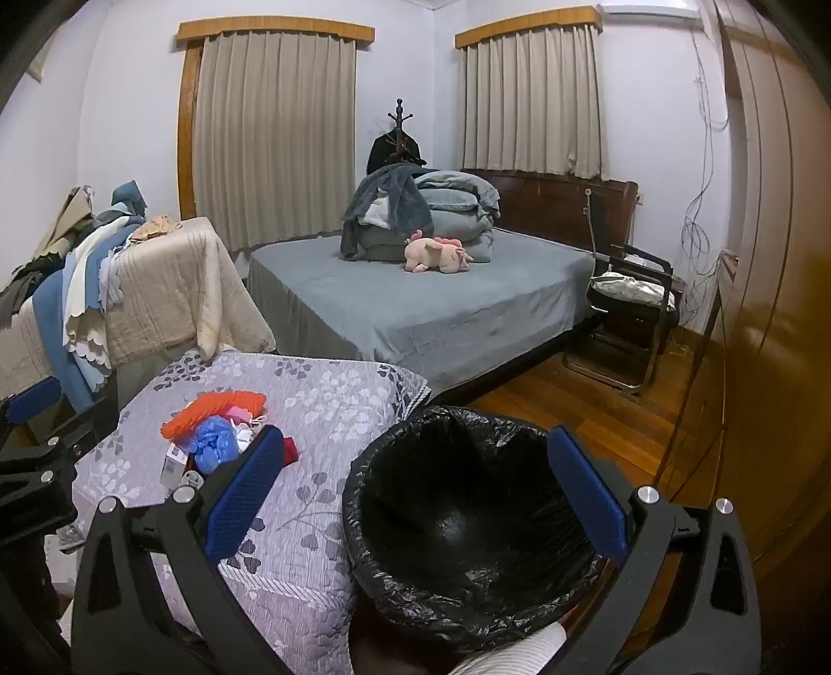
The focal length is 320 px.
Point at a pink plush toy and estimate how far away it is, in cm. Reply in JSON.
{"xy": [445, 254], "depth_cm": 137.4}
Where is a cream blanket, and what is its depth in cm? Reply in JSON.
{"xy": [183, 289], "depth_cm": 63.3}
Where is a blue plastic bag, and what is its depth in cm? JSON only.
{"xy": [212, 444], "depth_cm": 34.8}
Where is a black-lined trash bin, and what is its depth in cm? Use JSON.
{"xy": [468, 547], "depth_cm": 41.8}
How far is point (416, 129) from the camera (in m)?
2.79
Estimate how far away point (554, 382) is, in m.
1.43
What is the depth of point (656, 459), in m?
0.93
